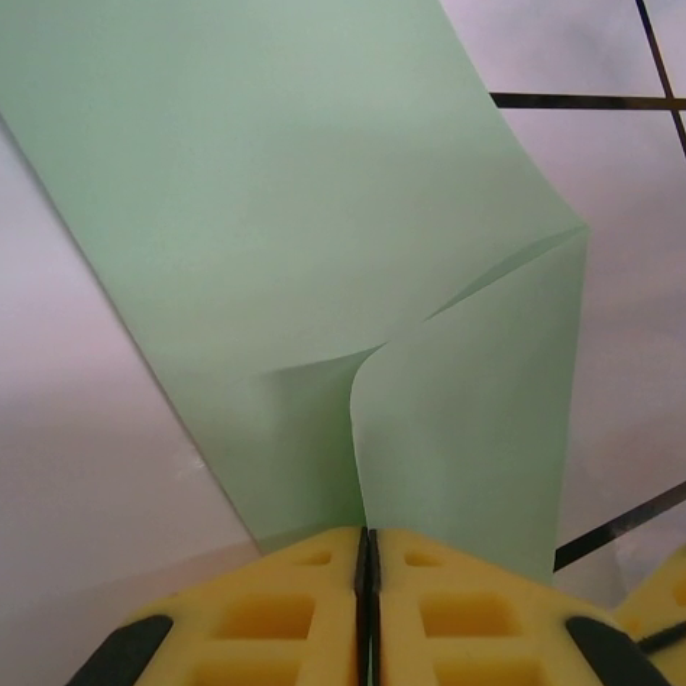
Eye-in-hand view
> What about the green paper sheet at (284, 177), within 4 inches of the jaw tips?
yes
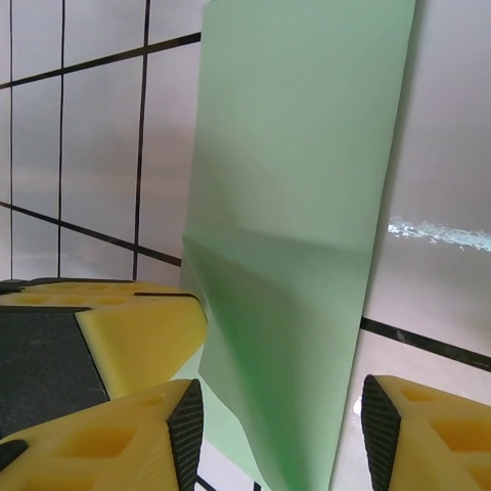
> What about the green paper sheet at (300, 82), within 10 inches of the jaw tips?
yes
